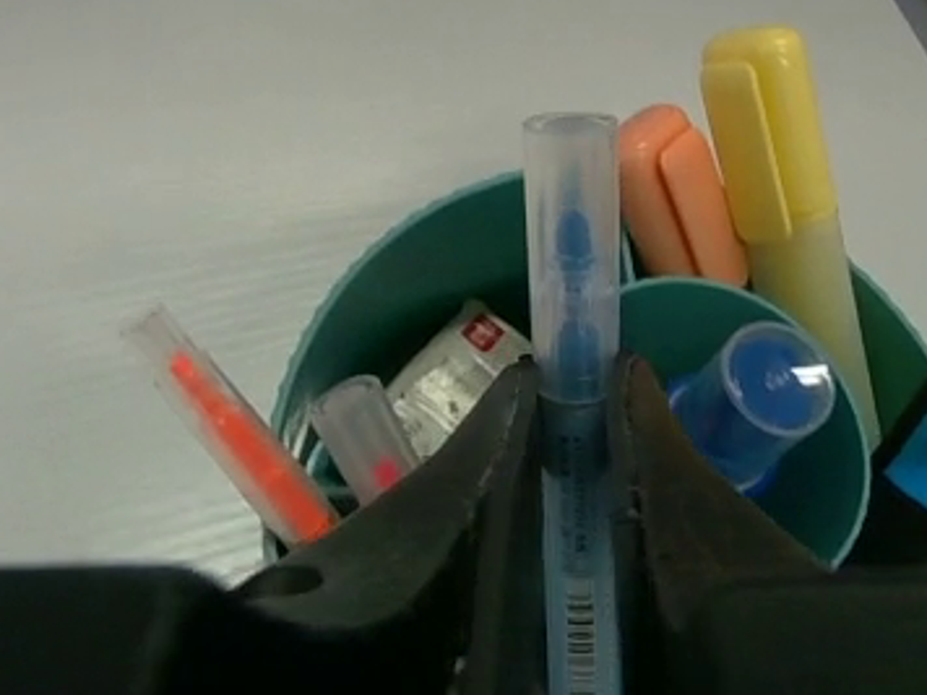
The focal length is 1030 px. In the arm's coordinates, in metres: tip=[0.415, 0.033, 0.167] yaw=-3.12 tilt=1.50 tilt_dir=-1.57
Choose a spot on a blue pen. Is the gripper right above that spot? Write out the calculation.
Blue pen: pixel (571, 183)
Spot straight below the gripper: (578, 388)
Error right in the image ≈ -0.008 m
Error up in the image ≈ 0.014 m
Image right, in the arm's axes = (cos(yaw), sin(yaw)) = (cos(-3.12), sin(-3.12)) = (-1.000, -0.022)
Image up, in the arm's axes = (-sin(yaw), cos(yaw)) = (0.022, -1.000)
Move = error right · image right + error up · image up = -0.008 · (-1.000, -0.022) + 0.014 · (0.022, -1.000) = (0.008, -0.014) m
Target = tip + move = (0.415, 0.033) + (0.008, -0.014) = (0.423, 0.019) m
Distance to move = √(0.008² + (-0.014)²) = 0.016 m
Lined up (within 0.02 m)? 0.016 < 0.02, so yes
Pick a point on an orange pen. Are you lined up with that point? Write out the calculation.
Orange pen: pixel (225, 422)
Spot straight below the gripper: (578, 388)
Error right in the image ≈ -0.051 m
Error up in the image ≈ 0.002 m
Image right, in the arm's axes = (cos(yaw), sin(yaw)) = (cos(-3.12), sin(-3.12)) = (-1.000, -0.022)
Image up, in the arm's axes = (-sin(yaw), cos(yaw)) = (0.022, -1.000)
Move = error right · image right + error up · image up = -0.051 · (-1.000, -0.022) + 0.002 · (0.022, -1.000) = (0.051, -0.001) m
Target = tip + move = (0.415, 0.033) + (0.051, -0.001) = (0.466, 0.032) m
Distance to move = √(0.051² + (-0.001)²) = 0.051 m
Lined up (within 0.02 m)? 0.051 ≥ 0.02, so no
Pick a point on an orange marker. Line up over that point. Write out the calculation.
Orange marker: pixel (675, 209)
Spot straight below the gripper: (578, 388)
Error right in the image ≈ 0.028 m
Error up in the image ≈ 0.065 m
Image right, in the arm's axes = (cos(yaw), sin(yaw)) = (cos(-3.12), sin(-3.12)) = (-1.000, -0.022)
Image up, in the arm's axes = (-sin(yaw), cos(yaw)) = (0.022, -1.000)
Move = error right · image right + error up · image up = 0.028 · (-1.000, -0.022) + 0.065 · (0.022, -1.000) = (-0.027, -0.066) m
Target = tip + move = (0.415, 0.033) + (-0.027, -0.066) = (0.388, -0.033) m
Distance to move = √((-0.027)² + (-0.066)²) = 0.071 m
Lined up before the move (within 0.02 m)? 0.071 ≥ 0.02, so no
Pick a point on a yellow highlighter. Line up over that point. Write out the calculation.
Yellow highlighter: pixel (756, 79)
Spot straight below the gripper: (578, 388)
Error right in the image ≈ 0.039 m
Error up in the image ≈ 0.082 m
Image right, in the arm's axes = (cos(yaw), sin(yaw)) = (cos(-3.12), sin(-3.12)) = (-1.000, -0.022)
Image up, in the arm's axes = (-sin(yaw), cos(yaw)) = (0.022, -1.000)
Move = error right · image right + error up · image up = 0.039 · (-1.000, -0.022) + 0.082 · (0.022, -1.000) = (-0.037, -0.083) m
Target = tip + move = (0.415, 0.033) + (-0.037, -0.083) = (0.378, -0.050) m
Distance to move = √((-0.037)² + (-0.083)²) = 0.091 m
Lined up before the move (within 0.02 m)? 0.091 ≥ 0.02, so no
